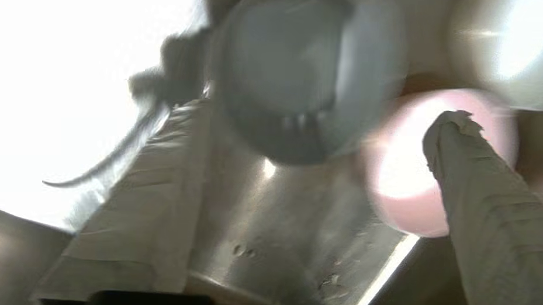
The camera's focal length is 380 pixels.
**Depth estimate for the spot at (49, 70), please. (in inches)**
10.0 in

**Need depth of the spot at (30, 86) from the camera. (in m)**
0.248 m

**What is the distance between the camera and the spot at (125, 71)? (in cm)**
27.3 cm

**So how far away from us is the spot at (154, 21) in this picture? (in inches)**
10.5 in

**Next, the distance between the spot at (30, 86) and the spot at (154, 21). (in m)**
0.091 m

